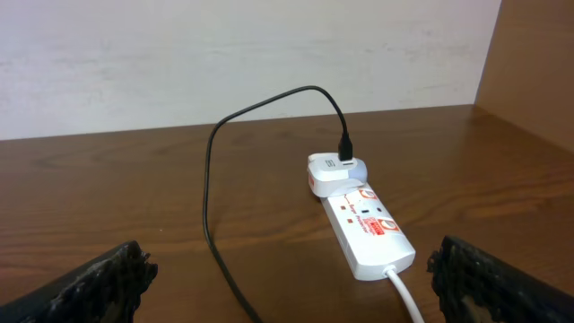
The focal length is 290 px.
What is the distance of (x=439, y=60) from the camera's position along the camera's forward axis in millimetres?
619

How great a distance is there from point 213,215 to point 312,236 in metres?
0.125

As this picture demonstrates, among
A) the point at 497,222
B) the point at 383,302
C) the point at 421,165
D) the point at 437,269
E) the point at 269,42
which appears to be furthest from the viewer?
the point at 269,42

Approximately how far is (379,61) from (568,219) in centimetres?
40.0

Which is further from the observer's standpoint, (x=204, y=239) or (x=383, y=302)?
(x=204, y=239)

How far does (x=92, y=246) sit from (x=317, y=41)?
48.8 centimetres

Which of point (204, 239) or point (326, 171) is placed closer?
point (204, 239)

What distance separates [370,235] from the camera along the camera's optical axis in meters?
0.294

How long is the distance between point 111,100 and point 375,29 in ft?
1.721

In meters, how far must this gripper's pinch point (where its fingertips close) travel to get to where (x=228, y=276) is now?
0.206

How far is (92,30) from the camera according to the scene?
0.487 meters

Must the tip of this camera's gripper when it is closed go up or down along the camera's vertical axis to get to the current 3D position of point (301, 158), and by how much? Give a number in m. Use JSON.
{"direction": "up", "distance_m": 0.038}

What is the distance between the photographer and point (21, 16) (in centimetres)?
46.3

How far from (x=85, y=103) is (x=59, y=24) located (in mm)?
135

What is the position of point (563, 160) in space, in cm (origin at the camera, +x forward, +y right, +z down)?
(46.3, 44.9, 0.0)

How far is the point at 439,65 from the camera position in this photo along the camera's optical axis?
62.5cm

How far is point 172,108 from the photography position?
0.573m

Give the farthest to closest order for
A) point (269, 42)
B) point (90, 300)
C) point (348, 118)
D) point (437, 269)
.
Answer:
1. point (348, 118)
2. point (269, 42)
3. point (437, 269)
4. point (90, 300)

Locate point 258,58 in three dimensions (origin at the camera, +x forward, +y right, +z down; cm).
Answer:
(55.5, -4.9, -19.4)

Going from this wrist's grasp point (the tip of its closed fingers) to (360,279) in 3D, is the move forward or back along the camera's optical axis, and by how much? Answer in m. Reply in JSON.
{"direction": "forward", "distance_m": 0.178}

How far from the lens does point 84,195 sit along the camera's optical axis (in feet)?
1.317

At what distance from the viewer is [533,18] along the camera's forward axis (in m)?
0.530

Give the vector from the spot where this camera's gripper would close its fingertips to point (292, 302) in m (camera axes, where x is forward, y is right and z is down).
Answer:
(0.161, 0.008, 0.091)

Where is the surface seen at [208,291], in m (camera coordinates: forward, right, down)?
(0.267, -0.070, 0.121)

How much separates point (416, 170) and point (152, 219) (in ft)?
1.239

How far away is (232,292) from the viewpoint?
26.5 cm

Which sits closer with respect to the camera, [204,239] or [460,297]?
[460,297]
